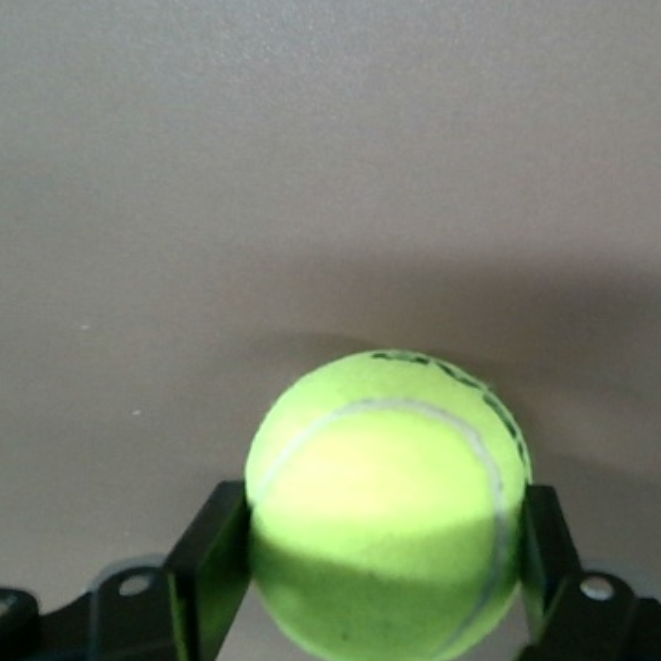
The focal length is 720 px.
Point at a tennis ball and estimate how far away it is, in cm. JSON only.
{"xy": [389, 464], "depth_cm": 13.9}
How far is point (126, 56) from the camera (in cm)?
16.7
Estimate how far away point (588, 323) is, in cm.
17.2
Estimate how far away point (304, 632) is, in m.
0.142
